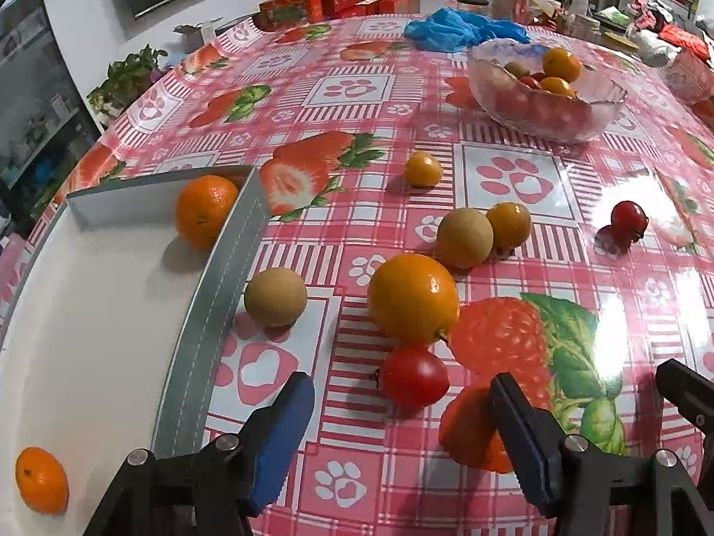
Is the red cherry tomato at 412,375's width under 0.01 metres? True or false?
false
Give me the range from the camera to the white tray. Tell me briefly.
Somewhere near 0.143 metres.
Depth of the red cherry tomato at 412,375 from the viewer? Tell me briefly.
0.110 metres or so.
